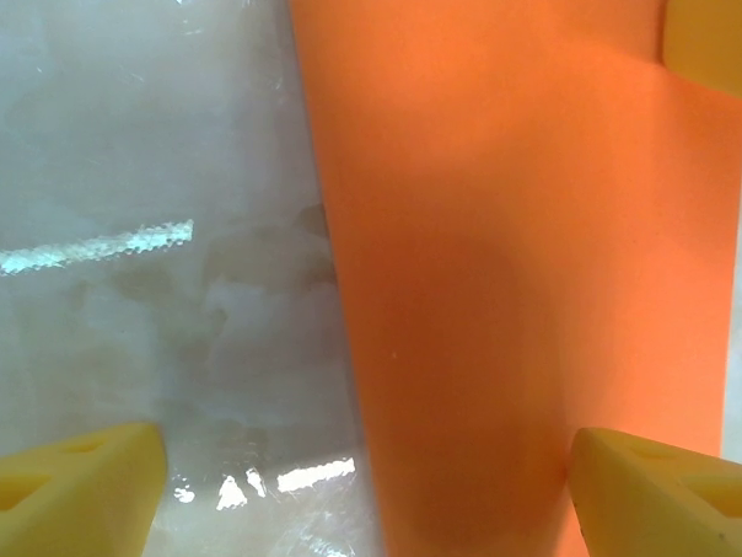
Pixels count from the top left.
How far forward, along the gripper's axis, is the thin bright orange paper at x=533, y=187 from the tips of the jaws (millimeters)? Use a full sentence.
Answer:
Counting only the direction the gripper points, the thin bright orange paper at x=533, y=187 is ahead of the jaw tips by 20 millimeters.
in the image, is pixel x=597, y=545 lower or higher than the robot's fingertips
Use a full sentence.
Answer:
In the image, pixel x=597, y=545 appears lower than the robot's fingertips.
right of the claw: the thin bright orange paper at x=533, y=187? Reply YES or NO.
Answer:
YES.
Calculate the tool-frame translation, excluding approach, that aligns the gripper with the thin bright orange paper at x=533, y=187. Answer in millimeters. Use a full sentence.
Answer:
In gripper coordinates, pointing the fingers straight at the thin bright orange paper at x=533, y=187 calls for a shift of 31 millimeters to the right and 46 millimeters up.
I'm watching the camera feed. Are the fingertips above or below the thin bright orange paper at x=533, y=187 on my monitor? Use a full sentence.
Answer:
The fingertips appear below the thin bright orange paper at x=533, y=187 in the image.
